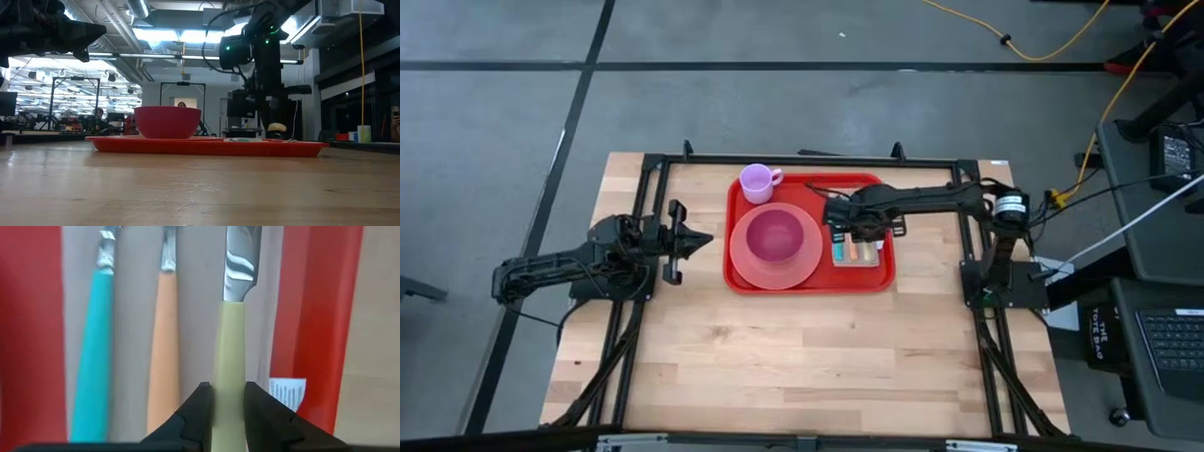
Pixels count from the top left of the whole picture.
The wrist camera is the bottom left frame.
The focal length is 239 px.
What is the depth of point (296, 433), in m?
0.061
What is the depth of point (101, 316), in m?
0.130
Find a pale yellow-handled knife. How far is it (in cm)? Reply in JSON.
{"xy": [232, 310], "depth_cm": 10.8}
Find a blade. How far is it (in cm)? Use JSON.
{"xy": [238, 258], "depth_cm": 11.1}
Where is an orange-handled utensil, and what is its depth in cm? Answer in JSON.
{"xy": [161, 346], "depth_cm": 13.6}
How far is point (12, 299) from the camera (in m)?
0.131
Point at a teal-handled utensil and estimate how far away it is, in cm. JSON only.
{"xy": [92, 346], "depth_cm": 13.0}
